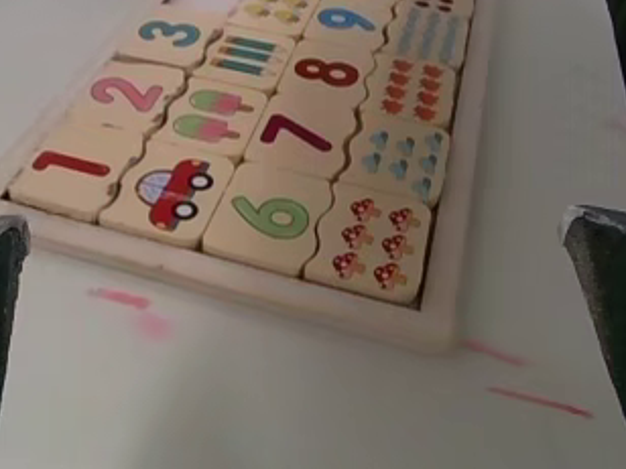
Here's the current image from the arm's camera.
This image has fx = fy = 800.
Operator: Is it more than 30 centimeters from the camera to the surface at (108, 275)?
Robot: No
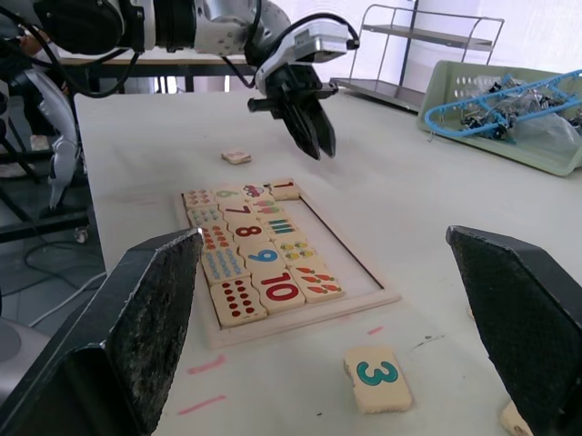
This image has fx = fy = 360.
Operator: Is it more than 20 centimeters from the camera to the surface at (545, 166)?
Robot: Yes
